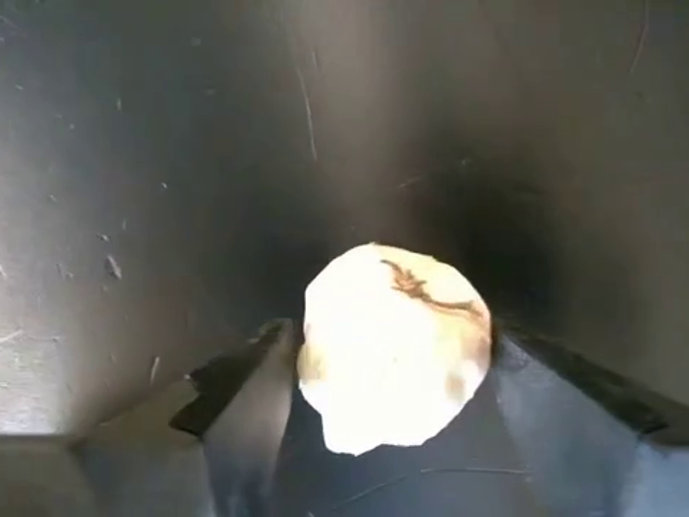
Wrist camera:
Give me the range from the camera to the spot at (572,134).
It's about 0.12m away.
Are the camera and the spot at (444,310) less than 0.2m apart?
Yep
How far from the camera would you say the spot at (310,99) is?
It's about 0.13m away.
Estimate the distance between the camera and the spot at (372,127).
It's about 0.12m away.
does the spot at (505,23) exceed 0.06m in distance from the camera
Yep
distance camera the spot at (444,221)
Roughly 0.13m.
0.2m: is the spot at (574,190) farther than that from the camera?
Nope
